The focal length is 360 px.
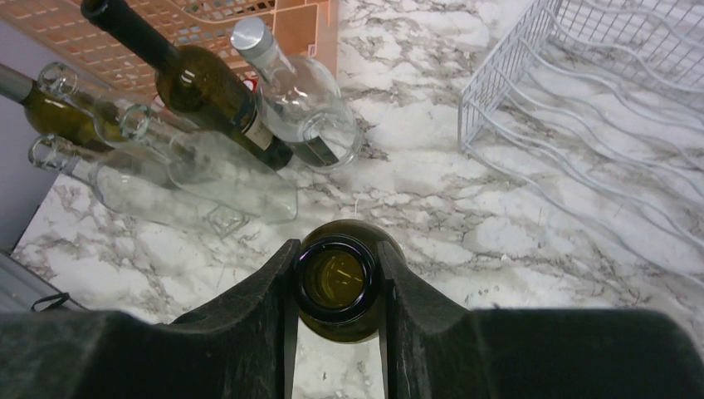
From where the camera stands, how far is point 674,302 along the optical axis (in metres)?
0.370

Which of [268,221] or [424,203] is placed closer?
[424,203]

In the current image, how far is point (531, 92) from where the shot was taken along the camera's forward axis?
0.463 meters

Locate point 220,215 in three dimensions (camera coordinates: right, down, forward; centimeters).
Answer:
(-19.6, 2.0, 52.8)

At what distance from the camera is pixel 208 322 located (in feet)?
0.221

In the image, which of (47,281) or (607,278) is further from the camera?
(47,281)

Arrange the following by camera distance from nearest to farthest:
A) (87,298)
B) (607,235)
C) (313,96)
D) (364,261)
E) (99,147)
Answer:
(364,261), (313,96), (607,235), (99,147), (87,298)

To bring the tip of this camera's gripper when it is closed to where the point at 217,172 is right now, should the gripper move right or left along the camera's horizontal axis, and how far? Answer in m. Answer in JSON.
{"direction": "left", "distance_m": 0.124}

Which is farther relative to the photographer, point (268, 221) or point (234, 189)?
point (268, 221)

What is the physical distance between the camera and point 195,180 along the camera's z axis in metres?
0.334

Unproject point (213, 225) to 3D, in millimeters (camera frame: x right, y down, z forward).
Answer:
(-205, 35, 527)

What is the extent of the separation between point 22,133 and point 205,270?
0.411 meters

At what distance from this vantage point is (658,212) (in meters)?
0.393

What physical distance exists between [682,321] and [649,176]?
0.512 feet

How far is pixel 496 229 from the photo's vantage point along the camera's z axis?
0.431 m

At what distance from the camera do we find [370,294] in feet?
0.403

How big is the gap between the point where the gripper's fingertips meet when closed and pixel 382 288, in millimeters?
33

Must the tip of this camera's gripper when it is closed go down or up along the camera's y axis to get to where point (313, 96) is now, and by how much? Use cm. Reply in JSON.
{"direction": "up", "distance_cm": 12.7}

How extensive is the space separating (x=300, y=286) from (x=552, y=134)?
16.97 inches

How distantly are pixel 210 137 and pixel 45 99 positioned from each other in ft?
0.661

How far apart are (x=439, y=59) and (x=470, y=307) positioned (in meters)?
0.336

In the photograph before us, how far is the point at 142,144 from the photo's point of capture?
0.919ft

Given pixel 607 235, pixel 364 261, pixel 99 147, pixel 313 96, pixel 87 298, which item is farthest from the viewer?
pixel 87 298

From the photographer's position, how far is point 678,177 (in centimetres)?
39.8

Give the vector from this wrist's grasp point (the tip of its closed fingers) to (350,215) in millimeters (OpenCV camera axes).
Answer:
(1, -1, 331)

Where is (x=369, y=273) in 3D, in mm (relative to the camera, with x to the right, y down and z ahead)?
(5, 24, 123)

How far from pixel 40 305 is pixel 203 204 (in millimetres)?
317
